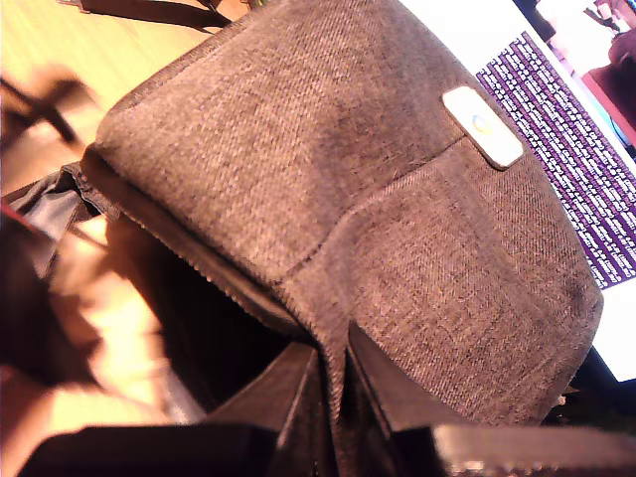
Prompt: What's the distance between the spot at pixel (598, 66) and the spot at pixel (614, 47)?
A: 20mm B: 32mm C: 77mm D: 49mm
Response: A

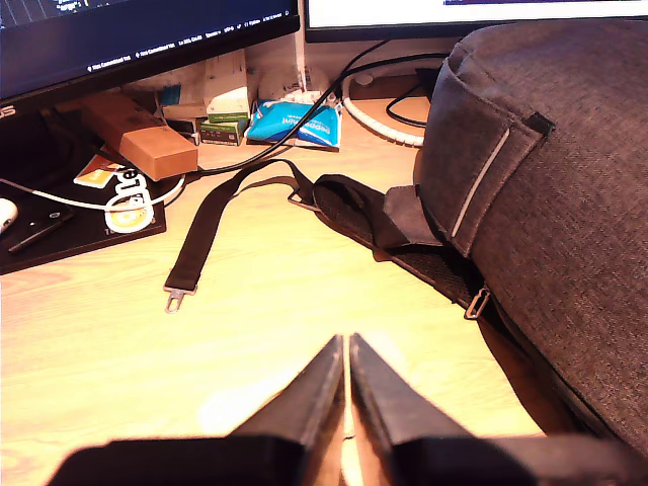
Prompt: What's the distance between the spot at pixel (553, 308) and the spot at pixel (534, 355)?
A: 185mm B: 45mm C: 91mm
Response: B

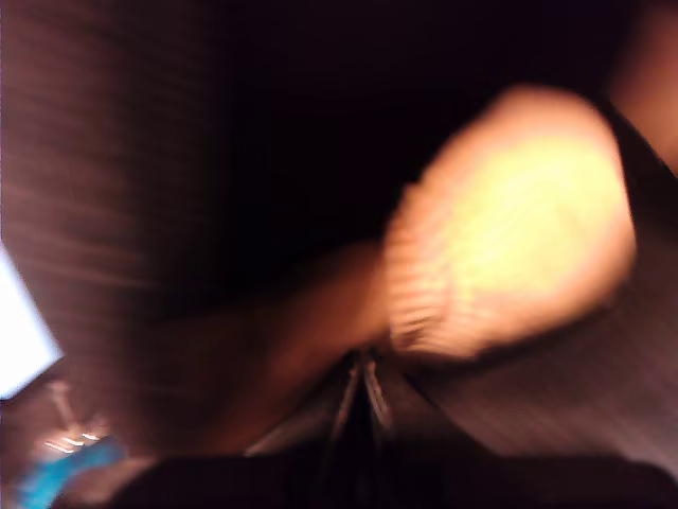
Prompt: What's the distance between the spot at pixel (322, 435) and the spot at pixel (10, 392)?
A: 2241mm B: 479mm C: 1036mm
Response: B

